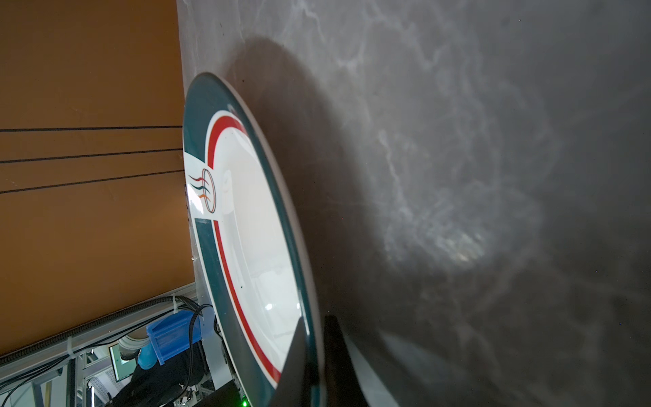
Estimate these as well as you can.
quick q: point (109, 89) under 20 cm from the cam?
No

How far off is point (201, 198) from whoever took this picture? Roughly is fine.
21 cm

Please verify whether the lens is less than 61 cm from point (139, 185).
Yes

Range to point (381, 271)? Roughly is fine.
7 cm

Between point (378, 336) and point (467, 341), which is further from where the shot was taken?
Point (378, 336)

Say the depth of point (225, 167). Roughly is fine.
16 cm

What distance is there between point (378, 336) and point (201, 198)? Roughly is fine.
19 cm

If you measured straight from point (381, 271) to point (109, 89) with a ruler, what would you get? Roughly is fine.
36 cm

